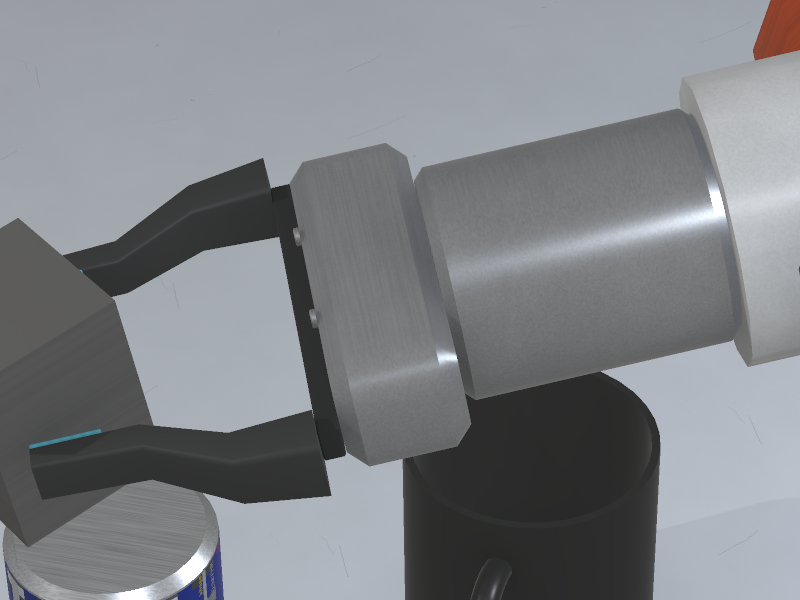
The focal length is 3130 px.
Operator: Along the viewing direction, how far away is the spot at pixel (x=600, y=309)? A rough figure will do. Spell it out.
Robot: Eighty-one centimetres
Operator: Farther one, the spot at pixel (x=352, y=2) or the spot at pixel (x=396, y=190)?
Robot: The spot at pixel (x=352, y=2)
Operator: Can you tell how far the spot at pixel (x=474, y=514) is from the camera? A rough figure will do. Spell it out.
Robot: One hundred eight centimetres
